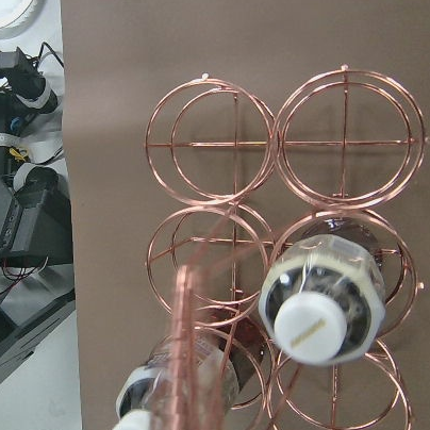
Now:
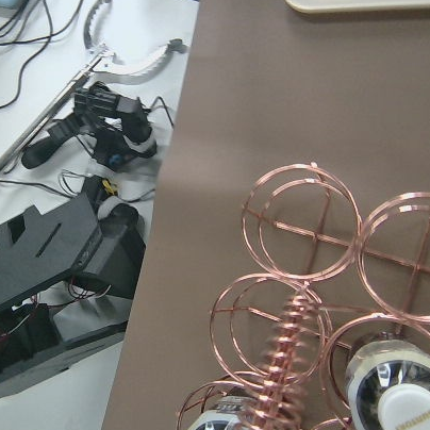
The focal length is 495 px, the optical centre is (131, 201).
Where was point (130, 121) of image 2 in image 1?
[17, 77]
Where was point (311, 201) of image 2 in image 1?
[223, 108]
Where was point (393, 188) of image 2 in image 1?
[304, 73]
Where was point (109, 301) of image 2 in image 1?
[53, 271]
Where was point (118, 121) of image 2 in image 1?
[5, 81]
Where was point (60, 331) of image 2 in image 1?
[11, 318]
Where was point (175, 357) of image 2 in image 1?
[132, 310]
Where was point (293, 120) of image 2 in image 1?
[186, 28]
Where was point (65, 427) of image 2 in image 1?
[46, 411]
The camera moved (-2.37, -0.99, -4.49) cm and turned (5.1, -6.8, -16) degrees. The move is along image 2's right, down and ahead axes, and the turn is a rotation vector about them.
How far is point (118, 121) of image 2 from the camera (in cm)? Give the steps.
Same point in image 1: (5, 81)
Lens distortion: small
With the camera's turn undone = (5, 81) rotated by (-5.1, 6.8, 16) degrees = (97, 107)
Shift in x = 97 - 118 = -21 px
Pixels from centre = 97 - 131 = -34 px
Depth = (focal length * move right - pixels from centre * move ahead) / shift = (495 * (-2.37) - (-34) * (-4.49)) / (-21) = (-1173.15 - 152.66) / (-21) = -1325.81 / (-21) = 63.1 cm
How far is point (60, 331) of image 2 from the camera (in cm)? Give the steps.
Same point in image 1: (11, 318)
Lens distortion: small
With the camera's turn undone = (11, 318) rotated by (-5.1, 6.8, 16) degrees = (36, 332)
Shift in x = 36 - 60 = -24 px
Pixels from centre = 36 - 131 = -95 px
Depth = (focal length * move right - pixels from centre * move ahead) / shift = (495 * (-2.37) - (-95) * (-4.49)) / (-24) = (-1173.15 - 426.55) / (-24) = -1599.7 / (-24) = 66.7 cm
